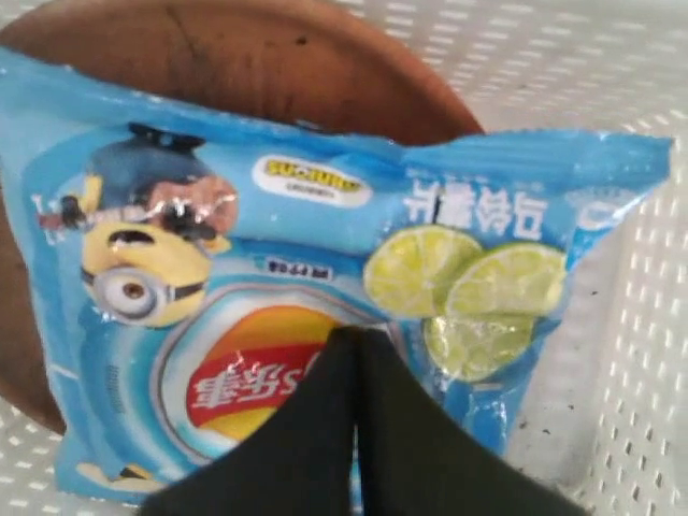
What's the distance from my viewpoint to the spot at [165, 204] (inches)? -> Around 3.7 in
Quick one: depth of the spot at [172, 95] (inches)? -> Around 4.7 in
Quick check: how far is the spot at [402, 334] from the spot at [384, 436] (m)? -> Around 0.036 m
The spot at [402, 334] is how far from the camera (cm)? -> Around 10.9 cm
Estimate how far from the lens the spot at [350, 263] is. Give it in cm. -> Around 10.1 cm
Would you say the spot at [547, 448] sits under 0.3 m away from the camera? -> Yes
